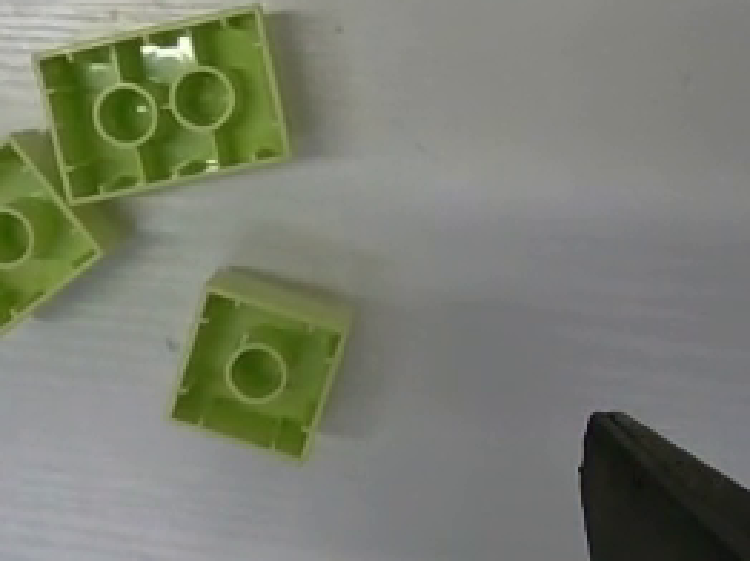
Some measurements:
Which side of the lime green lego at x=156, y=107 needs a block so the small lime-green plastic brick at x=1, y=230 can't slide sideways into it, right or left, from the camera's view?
Left.

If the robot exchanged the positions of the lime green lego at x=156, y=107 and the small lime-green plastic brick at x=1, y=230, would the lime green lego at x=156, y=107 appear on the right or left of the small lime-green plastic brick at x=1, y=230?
Left.

